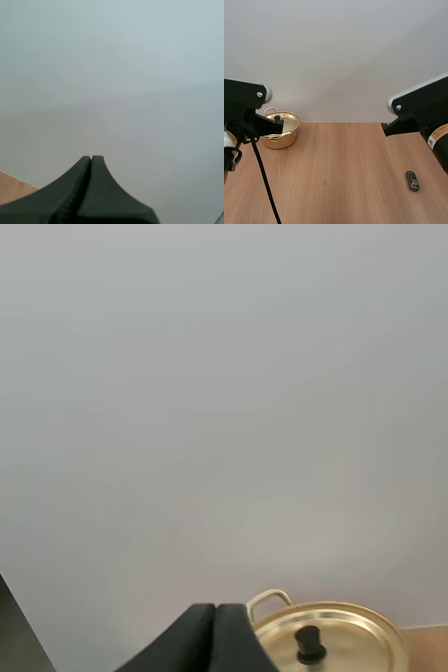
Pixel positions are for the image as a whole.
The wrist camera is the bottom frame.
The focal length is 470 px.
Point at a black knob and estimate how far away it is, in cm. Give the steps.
Pixel: (308, 643)
Edge pixels: (308, 625), (312, 663)
Size in pixels = sqrt((312 - 308)^2 + (663 - 625)^2) = 38 px
Physical size: about 3.3 cm
Distance from the camera = focal length * physical size / size in pixels = 470 * 3.3 / 38 = 40.8 cm
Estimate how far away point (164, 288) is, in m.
0.408
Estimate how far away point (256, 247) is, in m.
0.385
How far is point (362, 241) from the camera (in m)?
0.374
